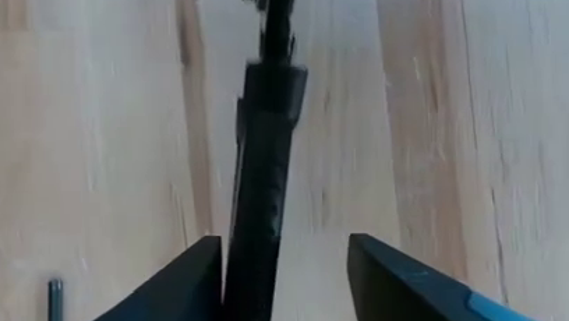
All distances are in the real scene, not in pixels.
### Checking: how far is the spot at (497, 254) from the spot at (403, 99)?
roughly 80 mm

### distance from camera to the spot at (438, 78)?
It's roughly 206 mm from the lens.

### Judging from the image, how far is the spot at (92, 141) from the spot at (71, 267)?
About 53 mm, straight-line.

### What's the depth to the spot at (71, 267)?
Close to 181 mm.

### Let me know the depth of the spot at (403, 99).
203 mm, roughly.

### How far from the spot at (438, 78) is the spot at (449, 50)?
About 13 mm apart.

